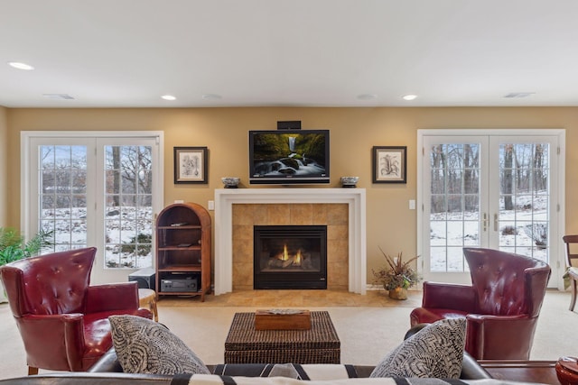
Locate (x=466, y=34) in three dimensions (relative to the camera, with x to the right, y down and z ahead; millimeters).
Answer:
(1265, -1126, 2328)

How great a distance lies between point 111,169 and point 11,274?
2.54 meters

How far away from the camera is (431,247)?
175 inches

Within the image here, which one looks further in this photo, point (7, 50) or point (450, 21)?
point (7, 50)

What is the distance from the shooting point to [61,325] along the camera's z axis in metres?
2.04

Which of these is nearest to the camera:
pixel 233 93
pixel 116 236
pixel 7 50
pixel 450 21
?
pixel 450 21

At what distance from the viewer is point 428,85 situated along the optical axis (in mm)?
3480

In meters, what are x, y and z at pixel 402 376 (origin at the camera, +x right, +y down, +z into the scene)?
(0.36, 0.58, 1.03)

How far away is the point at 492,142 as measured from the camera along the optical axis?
173 inches

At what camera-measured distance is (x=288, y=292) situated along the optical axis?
14.0 feet

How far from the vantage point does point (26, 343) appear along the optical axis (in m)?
2.17

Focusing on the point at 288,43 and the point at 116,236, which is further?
the point at 116,236

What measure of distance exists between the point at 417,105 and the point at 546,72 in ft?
4.67

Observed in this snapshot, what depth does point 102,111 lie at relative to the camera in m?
4.42

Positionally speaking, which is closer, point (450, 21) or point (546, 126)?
point (450, 21)

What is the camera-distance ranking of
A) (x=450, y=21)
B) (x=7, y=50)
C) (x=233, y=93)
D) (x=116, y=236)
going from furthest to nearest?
(x=116, y=236)
(x=233, y=93)
(x=7, y=50)
(x=450, y=21)

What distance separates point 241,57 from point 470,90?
2.59 metres

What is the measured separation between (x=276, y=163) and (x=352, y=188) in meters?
1.03

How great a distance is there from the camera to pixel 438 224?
4441mm

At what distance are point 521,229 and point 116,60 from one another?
203 inches

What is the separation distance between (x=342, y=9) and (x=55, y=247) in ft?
15.5

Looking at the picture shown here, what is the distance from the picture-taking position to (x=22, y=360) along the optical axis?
261 centimetres

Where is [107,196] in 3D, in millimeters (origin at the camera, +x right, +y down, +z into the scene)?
(-2466, 49, 4449)
